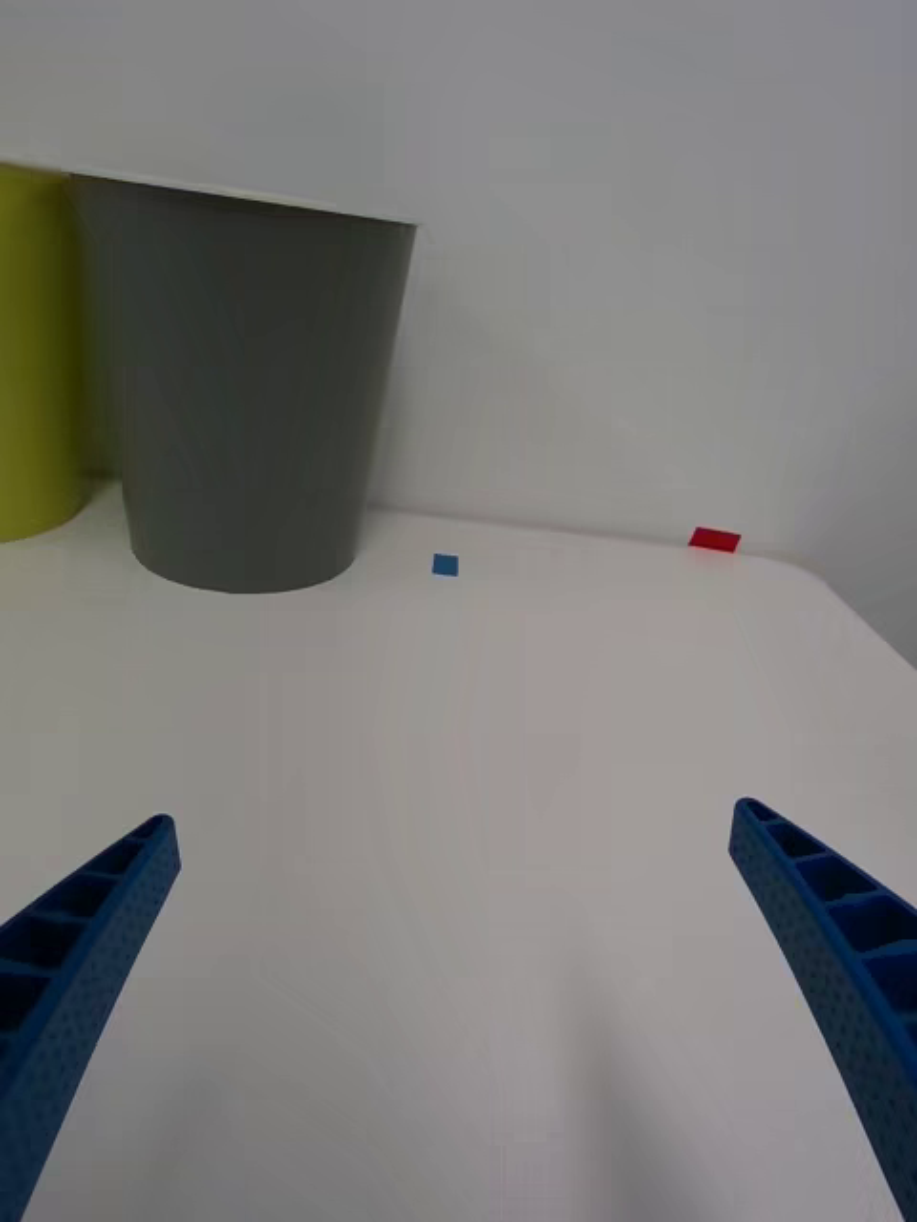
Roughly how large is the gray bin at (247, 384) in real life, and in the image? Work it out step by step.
Physical span ≈ 22.7 cm
Edges: (188, 583), (245, 200)
Span in the image = √((245 − 188)² + (583 − 200)²) = 387 px
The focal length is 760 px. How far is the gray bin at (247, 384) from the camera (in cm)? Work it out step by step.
Depth = focal length × physical span / span in the image = 760 × 22.7 / 387 = 44.6 cm
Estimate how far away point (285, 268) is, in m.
0.39
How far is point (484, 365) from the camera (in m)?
0.61
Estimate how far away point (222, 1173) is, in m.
0.19
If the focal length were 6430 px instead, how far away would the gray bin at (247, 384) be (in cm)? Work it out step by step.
Depth = focal length × physical span / span in the image = 6430 × 22.7 / 387 = 377.2 cm
